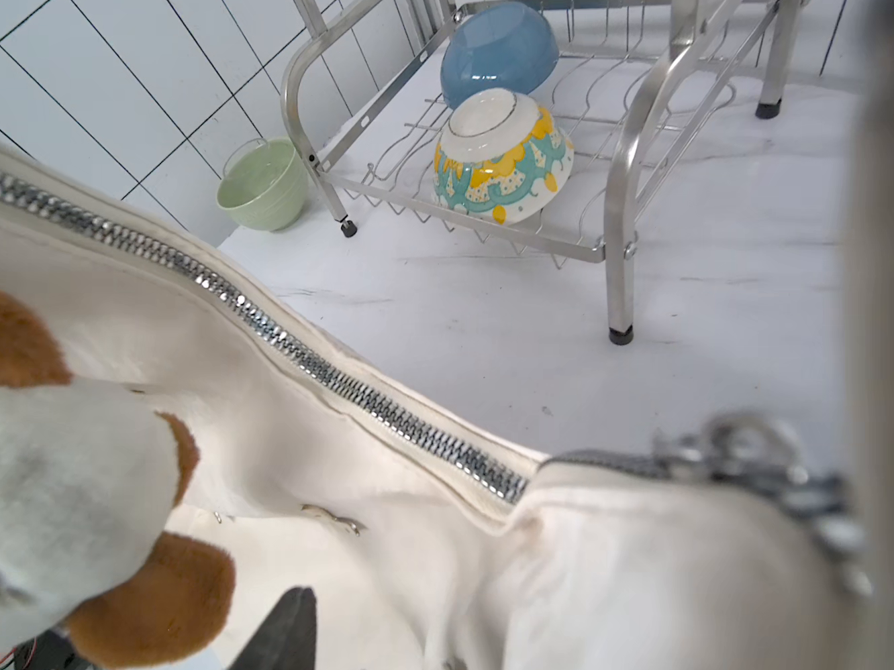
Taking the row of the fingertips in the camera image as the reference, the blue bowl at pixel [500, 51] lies above it.
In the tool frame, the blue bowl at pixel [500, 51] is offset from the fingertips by 6.9 centimetres right, 13.2 centimetres up and 40.3 centimetres forward.
